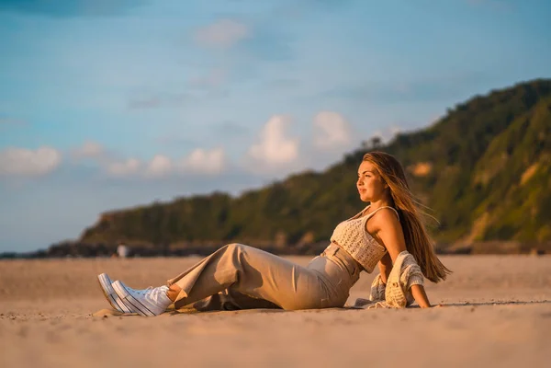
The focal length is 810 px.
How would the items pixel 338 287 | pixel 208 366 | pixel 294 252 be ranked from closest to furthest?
pixel 208 366 → pixel 338 287 → pixel 294 252

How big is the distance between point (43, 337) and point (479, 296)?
8.51 m

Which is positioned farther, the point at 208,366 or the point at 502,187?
the point at 502,187

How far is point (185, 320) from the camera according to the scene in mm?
6160

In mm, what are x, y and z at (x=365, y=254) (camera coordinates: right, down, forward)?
(786, 610, 7047)

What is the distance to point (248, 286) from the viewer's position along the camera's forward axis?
6.97 metres

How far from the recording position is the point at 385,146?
64312 millimetres

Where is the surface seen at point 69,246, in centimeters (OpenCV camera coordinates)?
(-1061, 319, 4175)

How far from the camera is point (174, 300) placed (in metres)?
6.98

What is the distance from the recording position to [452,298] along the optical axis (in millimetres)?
12203

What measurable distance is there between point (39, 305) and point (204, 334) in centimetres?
848

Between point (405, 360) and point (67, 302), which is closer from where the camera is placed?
point (405, 360)

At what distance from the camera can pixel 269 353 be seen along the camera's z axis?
4.66 metres

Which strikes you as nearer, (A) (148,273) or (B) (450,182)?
(A) (148,273)

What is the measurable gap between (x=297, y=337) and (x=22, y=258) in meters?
35.7

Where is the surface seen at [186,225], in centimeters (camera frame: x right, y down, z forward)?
(-721, 340, 6600)

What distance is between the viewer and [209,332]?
546 centimetres

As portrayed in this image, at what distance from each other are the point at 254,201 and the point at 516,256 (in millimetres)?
36932

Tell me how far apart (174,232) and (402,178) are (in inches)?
2339

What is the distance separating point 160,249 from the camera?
3950 centimetres

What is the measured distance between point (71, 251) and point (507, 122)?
35036 millimetres

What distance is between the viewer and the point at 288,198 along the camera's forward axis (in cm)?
6450

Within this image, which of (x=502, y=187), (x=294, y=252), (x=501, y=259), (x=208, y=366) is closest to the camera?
(x=208, y=366)
